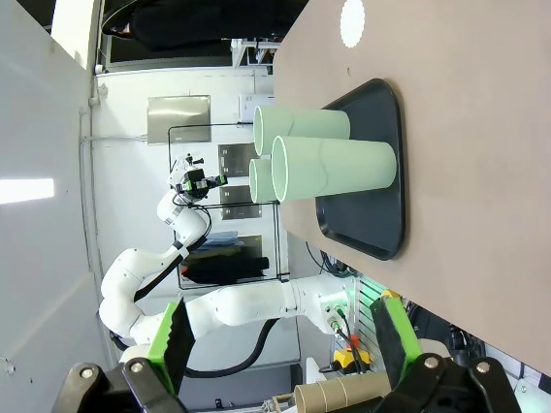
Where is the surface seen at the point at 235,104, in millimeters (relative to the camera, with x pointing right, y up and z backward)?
(-516, 1308, -4360)

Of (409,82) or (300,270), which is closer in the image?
(409,82)

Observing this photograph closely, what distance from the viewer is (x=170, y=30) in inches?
82.25

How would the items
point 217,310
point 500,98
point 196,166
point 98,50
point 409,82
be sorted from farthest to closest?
point 98,50 → point 196,166 → point 217,310 → point 409,82 → point 500,98

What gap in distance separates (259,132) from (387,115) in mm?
243

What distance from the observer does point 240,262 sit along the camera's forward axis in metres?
4.286

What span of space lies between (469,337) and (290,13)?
233.8 cm

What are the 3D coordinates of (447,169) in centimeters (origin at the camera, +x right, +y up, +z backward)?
(19.1, 4.2, -35.9)

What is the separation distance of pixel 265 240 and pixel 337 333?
11.568 ft

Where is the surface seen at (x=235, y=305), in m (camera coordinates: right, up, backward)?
(-0.103, -0.255, -0.875)

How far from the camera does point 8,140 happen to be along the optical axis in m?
2.087

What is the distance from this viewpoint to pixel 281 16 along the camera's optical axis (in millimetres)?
2210

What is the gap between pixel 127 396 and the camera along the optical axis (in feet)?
0.299

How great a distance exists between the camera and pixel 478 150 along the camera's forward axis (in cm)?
30.6

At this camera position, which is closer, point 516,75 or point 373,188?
point 516,75

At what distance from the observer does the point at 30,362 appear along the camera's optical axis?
2.056m

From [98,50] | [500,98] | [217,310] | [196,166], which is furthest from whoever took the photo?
[98,50]

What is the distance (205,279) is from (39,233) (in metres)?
2.112

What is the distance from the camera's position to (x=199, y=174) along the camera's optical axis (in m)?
1.008

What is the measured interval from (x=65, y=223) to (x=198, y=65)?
2.537 meters

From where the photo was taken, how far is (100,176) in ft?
13.288

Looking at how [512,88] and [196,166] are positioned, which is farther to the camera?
[196,166]

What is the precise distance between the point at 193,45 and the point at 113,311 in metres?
2.199
